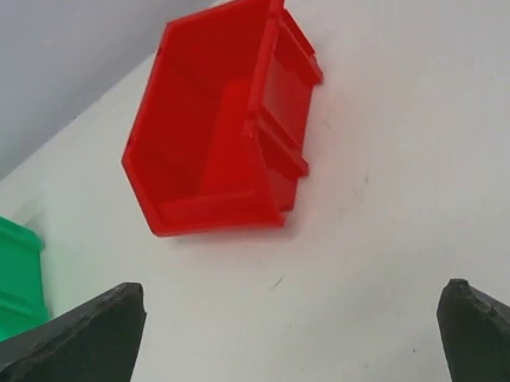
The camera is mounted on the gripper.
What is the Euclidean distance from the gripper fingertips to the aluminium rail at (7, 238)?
can't see any aluminium rail

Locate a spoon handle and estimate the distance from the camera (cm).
not visible

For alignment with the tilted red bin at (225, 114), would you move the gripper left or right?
left

